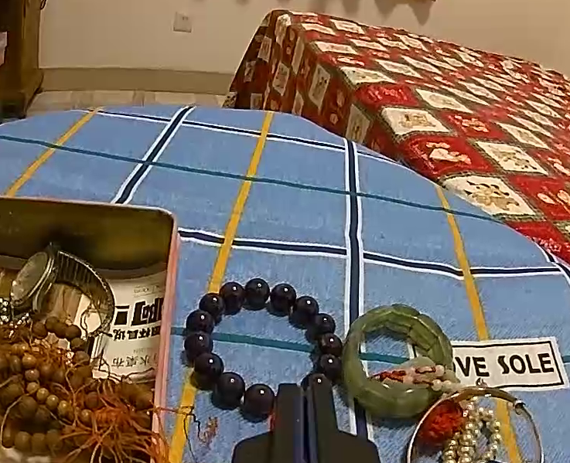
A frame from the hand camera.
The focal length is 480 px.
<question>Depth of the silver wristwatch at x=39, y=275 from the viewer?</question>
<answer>That's 21 cm.</answer>
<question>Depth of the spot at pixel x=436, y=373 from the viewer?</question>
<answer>That's 21 cm.</answer>
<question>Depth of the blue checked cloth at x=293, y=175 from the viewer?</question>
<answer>That's 37 cm.</answer>
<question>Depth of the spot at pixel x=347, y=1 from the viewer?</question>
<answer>That's 211 cm.</answer>
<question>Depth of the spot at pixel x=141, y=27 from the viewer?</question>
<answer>That's 198 cm.</answer>
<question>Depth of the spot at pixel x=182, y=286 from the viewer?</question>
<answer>That's 25 cm.</answer>
